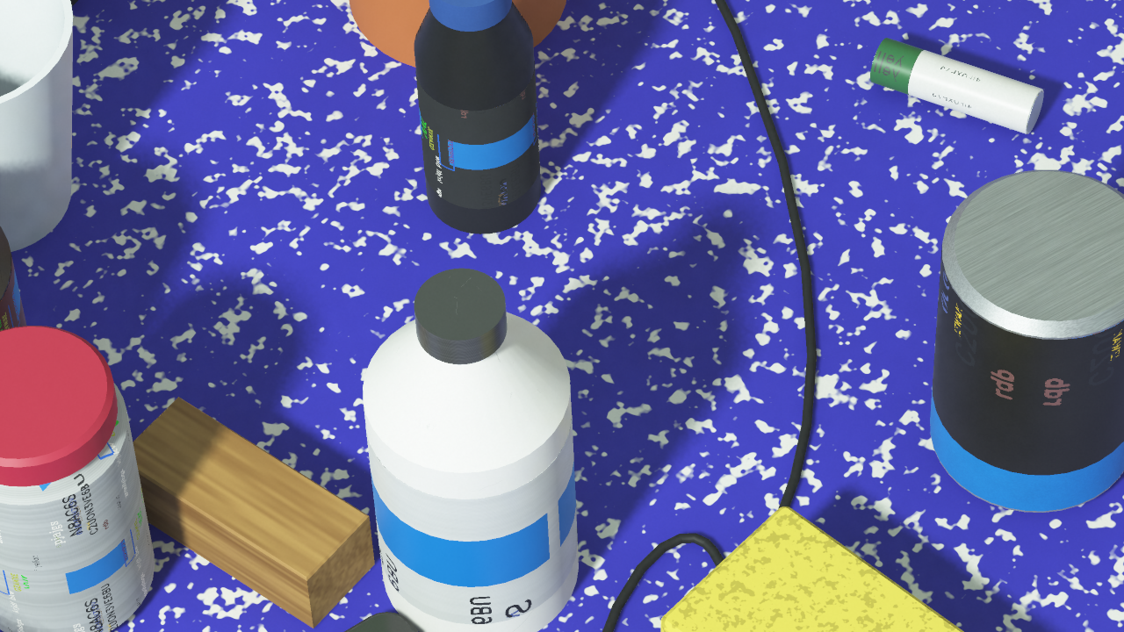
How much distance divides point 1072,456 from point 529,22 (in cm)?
29.8

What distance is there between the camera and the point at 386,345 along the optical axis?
4.568ft

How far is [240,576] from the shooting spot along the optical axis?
1.47m

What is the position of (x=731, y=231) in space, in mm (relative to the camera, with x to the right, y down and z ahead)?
(64, -32, 1562)

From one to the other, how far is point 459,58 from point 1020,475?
0.823 ft

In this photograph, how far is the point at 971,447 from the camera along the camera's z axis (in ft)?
4.78

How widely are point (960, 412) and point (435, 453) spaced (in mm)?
200

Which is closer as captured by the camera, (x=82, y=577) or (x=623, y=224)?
(x=82, y=577)

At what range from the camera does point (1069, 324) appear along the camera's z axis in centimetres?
139.2

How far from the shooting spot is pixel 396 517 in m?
1.41

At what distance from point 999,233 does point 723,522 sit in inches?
5.97

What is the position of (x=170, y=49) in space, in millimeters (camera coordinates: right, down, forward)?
(-154, -105, 1627)

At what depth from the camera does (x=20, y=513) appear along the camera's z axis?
1.39 meters

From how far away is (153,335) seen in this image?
60.59 inches

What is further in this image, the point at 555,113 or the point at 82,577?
the point at 555,113

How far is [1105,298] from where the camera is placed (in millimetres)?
1397
